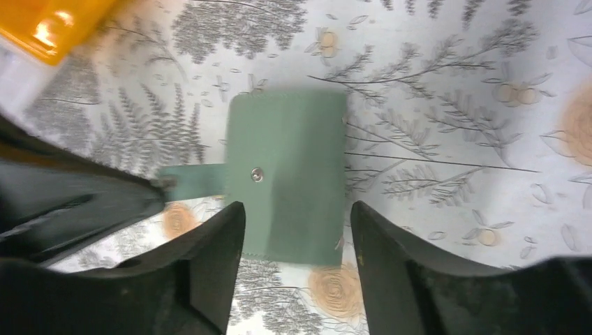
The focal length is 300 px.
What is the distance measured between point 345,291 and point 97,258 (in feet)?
0.902

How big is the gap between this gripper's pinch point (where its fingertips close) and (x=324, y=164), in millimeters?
42

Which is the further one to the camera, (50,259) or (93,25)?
(93,25)

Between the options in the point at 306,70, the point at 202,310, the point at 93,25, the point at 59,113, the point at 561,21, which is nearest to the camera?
the point at 202,310

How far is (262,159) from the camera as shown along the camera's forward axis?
187 millimetres

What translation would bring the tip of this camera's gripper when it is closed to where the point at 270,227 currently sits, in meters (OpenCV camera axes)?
(-0.017, 0.016, 0.038)

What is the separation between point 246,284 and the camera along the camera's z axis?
0.774ft

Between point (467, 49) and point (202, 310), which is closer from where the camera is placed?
point (202, 310)

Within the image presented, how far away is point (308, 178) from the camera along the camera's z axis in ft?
0.590

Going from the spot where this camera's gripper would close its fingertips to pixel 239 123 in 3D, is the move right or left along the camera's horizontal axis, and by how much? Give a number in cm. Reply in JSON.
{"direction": "left", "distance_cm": 3.9}

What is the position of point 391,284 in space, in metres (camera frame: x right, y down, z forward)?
(0.026, 0.032, 0.084)

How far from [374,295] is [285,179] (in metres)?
0.093

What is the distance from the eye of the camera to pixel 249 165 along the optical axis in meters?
0.190

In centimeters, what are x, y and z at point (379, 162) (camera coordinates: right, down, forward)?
(4.9, -0.5, 18.5)

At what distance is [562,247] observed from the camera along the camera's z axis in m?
0.149

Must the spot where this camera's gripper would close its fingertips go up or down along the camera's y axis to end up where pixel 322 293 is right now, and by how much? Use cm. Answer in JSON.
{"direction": "down", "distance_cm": 6.7}

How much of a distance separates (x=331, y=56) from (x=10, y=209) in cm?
19.3

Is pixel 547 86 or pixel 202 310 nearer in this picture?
pixel 202 310

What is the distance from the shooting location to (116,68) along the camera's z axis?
0.283 metres

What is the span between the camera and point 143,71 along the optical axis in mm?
267

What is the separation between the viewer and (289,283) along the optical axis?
21.9 cm

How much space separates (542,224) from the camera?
5.99 inches

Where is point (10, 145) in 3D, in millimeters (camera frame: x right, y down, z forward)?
(-143, -13, 148)

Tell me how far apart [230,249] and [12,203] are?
0.121 meters

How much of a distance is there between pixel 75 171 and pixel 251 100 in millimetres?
108

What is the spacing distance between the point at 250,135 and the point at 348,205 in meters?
0.078

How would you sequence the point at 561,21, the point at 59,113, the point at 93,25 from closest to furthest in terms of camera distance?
the point at 561,21
the point at 93,25
the point at 59,113
